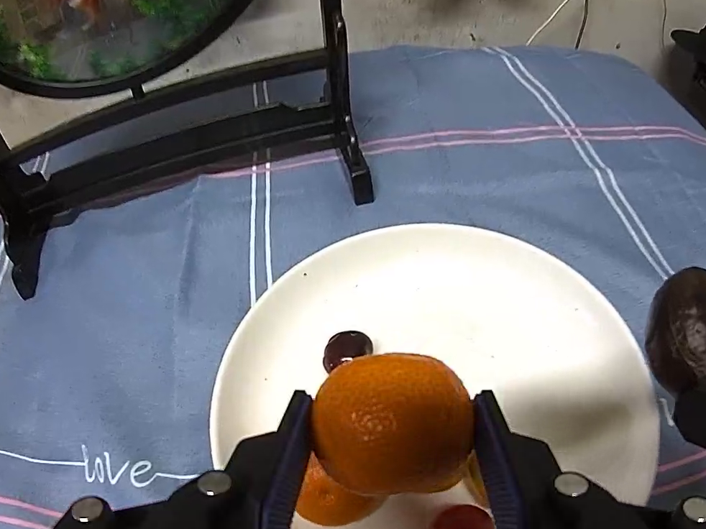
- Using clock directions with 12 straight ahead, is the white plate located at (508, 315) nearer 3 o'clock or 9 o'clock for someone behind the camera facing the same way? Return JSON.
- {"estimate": "3 o'clock"}
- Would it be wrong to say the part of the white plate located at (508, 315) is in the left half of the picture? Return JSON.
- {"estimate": "yes"}
